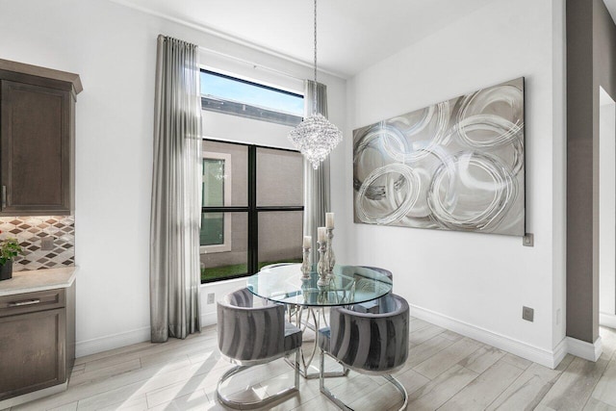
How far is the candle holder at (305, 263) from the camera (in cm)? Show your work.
Opposite edges: (306, 248), (306, 279)
Physical size ≈ 26.4 cm
Apparent size = 279 − 248 = 31 px
Focal length ≈ 300 px
Distance from the camera = focal length × physical size / apparent size = 300 × 26.4 / 31 = 255.5 cm
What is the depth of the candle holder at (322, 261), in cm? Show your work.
Opposite edges: (322, 241), (322, 287)
Physical size ≈ 37.4 cm
Apparent size = 287 − 241 = 46 px
Distance from the camera = focal length × physical size / apparent size = 300 × 37.4 / 46 = 243.9 cm
